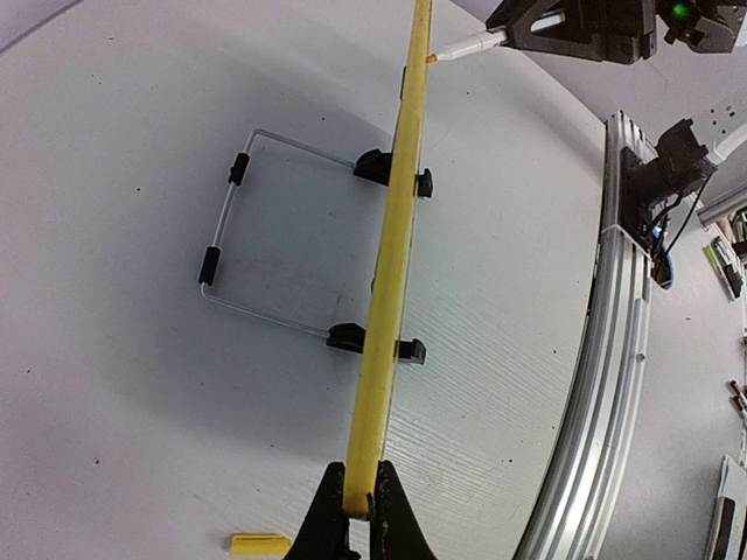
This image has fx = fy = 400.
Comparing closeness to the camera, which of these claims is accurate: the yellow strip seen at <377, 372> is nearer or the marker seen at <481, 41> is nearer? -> the yellow strip is nearer
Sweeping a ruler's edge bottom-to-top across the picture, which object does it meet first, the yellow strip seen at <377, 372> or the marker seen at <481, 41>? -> the yellow strip
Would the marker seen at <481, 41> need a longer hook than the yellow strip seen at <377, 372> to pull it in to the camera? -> yes
